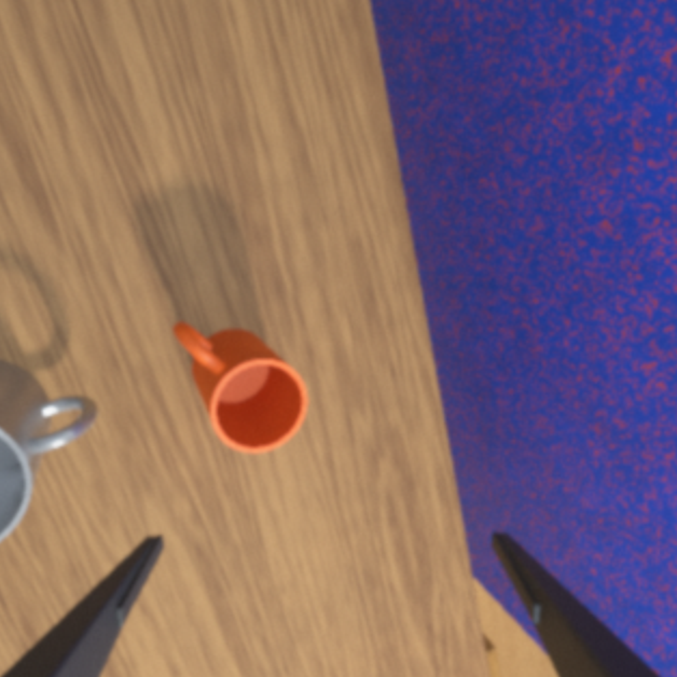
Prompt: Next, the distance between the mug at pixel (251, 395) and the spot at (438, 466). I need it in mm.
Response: Around 221 mm.

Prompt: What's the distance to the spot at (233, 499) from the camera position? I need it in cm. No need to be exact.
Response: Looks like 47 cm.

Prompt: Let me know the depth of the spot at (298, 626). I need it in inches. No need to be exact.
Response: It's about 21 in away.

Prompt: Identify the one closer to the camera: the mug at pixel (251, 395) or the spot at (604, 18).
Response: It looks like the mug at pixel (251, 395) is nearer.

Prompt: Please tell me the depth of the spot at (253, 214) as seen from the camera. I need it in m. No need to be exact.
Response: That's 0.42 m.

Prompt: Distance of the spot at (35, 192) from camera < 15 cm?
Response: No

